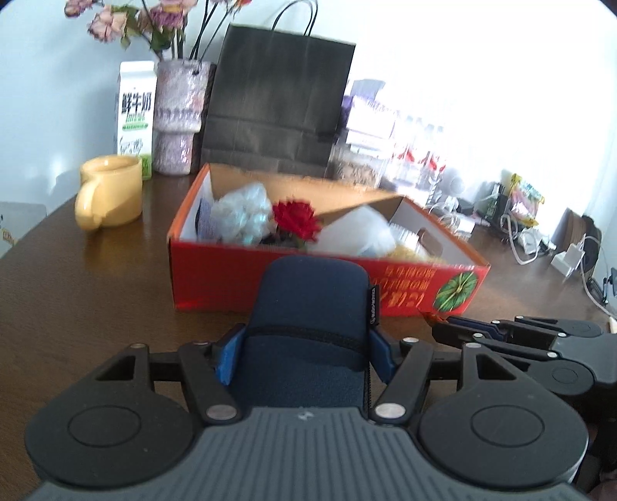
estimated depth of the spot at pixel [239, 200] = 26.8 centimetres
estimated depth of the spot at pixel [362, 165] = 56.2 centimetres
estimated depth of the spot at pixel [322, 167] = 55.8 centimetres
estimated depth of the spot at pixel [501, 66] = 54.7 centimetres
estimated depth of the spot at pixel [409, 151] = 62.6 centimetres
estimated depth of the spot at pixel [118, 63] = 46.0 centimetres
